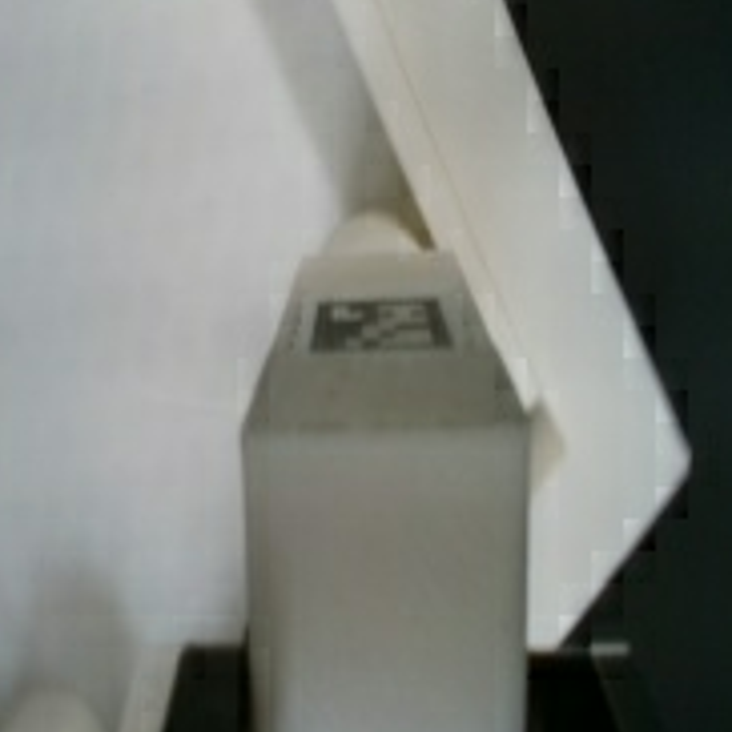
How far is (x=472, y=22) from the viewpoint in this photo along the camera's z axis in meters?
0.131

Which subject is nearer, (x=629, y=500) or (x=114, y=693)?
(x=629, y=500)

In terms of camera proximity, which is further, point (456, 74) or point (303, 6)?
point (303, 6)

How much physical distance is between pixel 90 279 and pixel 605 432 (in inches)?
4.92

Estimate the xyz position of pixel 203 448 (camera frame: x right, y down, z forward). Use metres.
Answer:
(-0.043, 0.012, 0.165)

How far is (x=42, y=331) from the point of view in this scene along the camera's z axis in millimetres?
159

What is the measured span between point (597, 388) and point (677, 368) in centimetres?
4.2

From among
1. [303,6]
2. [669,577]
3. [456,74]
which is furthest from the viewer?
[669,577]

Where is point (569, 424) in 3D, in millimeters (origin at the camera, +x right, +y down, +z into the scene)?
(44, 7, 142)

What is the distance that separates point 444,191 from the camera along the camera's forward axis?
0.133 meters

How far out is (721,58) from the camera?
160mm

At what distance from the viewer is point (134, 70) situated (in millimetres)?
153

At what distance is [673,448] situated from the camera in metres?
0.144

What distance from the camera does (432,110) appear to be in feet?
0.433

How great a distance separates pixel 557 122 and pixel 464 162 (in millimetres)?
39

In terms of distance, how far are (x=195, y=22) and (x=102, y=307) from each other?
0.154ft

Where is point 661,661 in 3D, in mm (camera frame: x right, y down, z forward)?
(81, 46, 180)

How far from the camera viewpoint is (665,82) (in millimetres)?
161

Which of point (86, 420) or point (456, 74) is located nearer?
point (456, 74)

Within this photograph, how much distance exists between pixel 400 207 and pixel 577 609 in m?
0.067

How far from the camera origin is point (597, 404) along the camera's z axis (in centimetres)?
14.1

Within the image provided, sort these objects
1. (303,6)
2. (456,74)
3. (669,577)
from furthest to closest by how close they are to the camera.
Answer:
(669,577) → (303,6) → (456,74)

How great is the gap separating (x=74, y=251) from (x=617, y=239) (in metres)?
0.138
